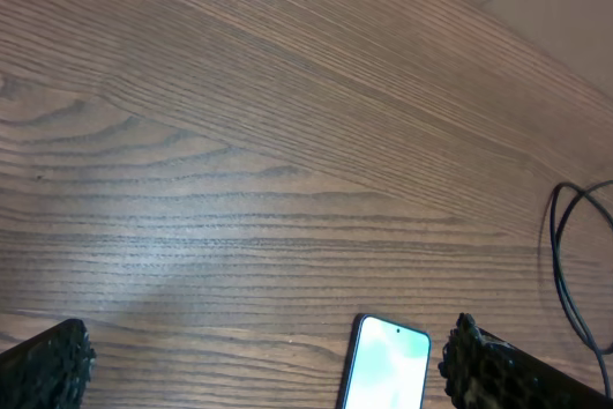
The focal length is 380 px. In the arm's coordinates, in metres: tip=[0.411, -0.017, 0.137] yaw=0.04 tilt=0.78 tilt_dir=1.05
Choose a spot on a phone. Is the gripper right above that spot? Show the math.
Phone: pixel (383, 379)
Going straight down, the gripper lands at: (159, 304)
Offset right in the picture ~ 0.166 m
Offset up in the picture ~ -0.059 m
Picture right, in the arm's axes = (cos(yaw), sin(yaw)) = (cos(0.04), sin(0.04)) = (0.999, 0.040)
Picture up, in the arm's axes = (-sin(yaw), cos(yaw)) = (-0.040, 0.999)
Move = offset right * picture right + offset up * picture up = 0.166 * (0.999, 0.040) + (-0.059) * (-0.040, 0.999) = (0.168, -0.052) m
Target = tip + move = (0.411, -0.017) + (0.168, -0.052) = (0.579, -0.069) m
Length of the move = sqrt(0.168**2 + (-0.052)**2) = 0.176 m
Lined up (within 0.02 m)? 0.176 >= 0.02, so no
